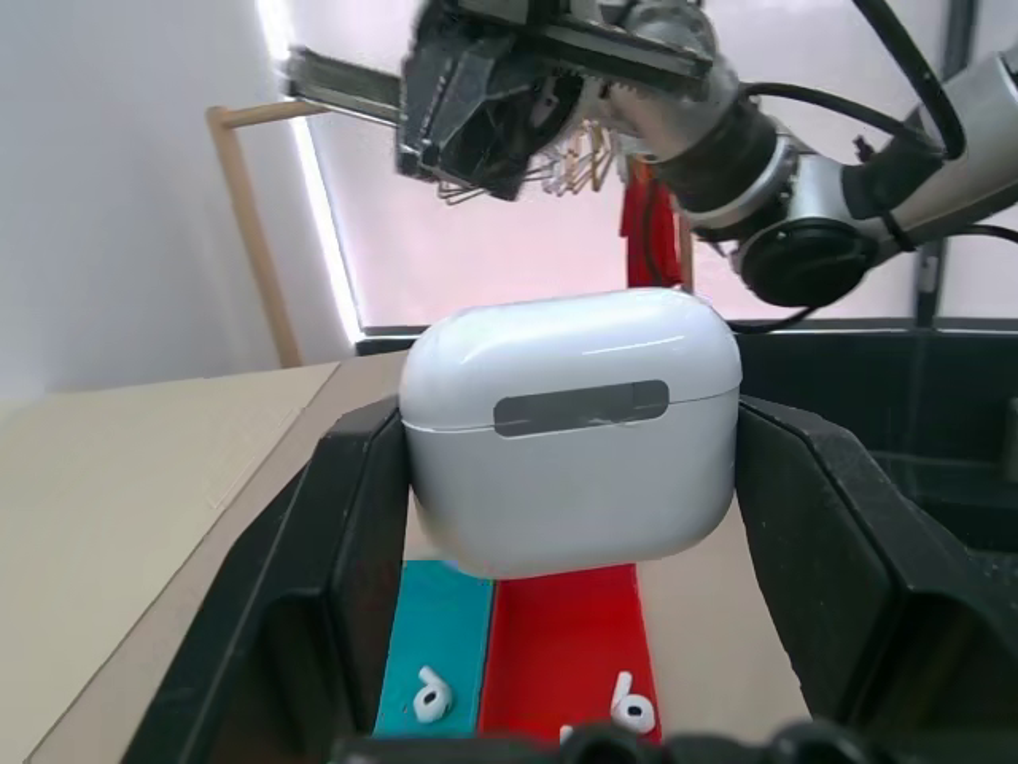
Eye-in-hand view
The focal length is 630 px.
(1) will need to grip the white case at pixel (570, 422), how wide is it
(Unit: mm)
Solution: About 48mm
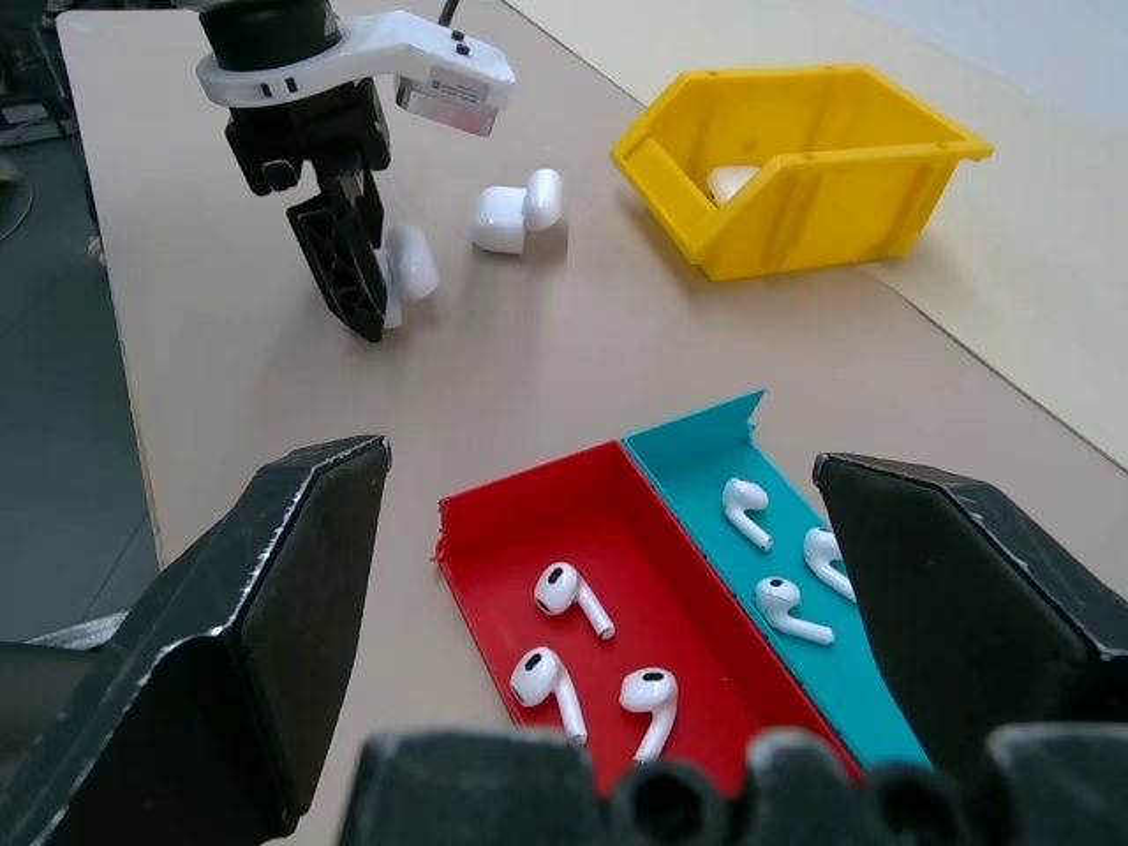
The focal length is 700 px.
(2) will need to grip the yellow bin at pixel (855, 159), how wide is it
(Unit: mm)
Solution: About 175mm
